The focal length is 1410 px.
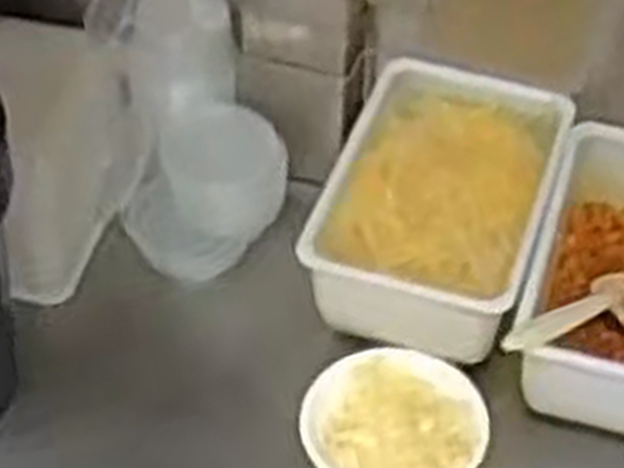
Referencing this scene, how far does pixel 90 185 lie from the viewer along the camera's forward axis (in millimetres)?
650

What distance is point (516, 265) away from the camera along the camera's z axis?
1.831 ft

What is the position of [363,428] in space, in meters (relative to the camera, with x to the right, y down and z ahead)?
(0.021, 0.079, 0.570)

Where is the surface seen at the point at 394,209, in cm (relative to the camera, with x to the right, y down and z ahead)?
(3.4, -1.0, 58.6)

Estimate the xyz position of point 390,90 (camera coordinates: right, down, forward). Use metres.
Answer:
(0.036, -0.066, 0.642)

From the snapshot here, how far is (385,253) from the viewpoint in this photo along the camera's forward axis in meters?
0.568

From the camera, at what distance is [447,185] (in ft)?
1.968

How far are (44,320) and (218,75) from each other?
0.451 feet

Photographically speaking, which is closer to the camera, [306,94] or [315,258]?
[315,258]

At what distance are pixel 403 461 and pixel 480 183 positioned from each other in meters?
0.125

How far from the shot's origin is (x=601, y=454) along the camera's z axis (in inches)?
22.34

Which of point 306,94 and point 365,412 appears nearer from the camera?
point 365,412

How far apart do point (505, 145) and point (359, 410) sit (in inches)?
5.37

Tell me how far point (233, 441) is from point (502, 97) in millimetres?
195

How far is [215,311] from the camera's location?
26.18 inches

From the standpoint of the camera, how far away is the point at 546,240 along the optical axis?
563 millimetres

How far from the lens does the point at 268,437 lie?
0.579 m

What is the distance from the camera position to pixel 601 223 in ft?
2.058

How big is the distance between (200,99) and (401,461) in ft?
0.658

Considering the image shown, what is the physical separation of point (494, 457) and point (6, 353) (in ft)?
0.655
